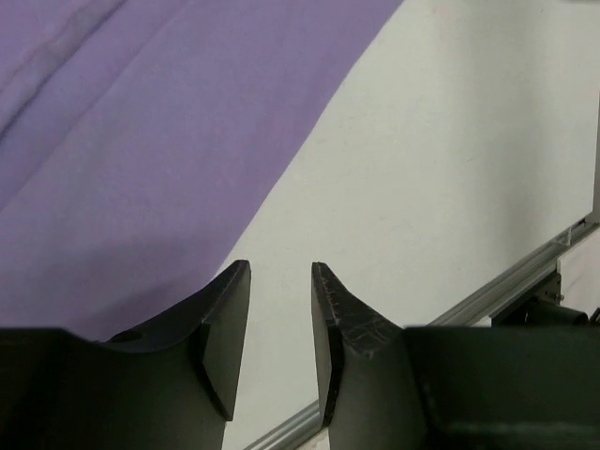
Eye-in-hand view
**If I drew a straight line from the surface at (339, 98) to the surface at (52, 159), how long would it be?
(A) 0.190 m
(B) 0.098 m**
(A) 0.190 m

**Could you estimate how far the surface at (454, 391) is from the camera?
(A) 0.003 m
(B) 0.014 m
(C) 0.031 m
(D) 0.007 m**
(C) 0.031 m

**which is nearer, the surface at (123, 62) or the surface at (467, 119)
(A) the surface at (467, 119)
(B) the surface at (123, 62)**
(B) the surface at (123, 62)

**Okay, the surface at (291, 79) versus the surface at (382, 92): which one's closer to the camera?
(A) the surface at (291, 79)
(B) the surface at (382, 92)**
(A) the surface at (291, 79)

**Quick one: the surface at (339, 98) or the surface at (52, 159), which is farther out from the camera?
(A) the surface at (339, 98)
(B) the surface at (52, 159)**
(A) the surface at (339, 98)

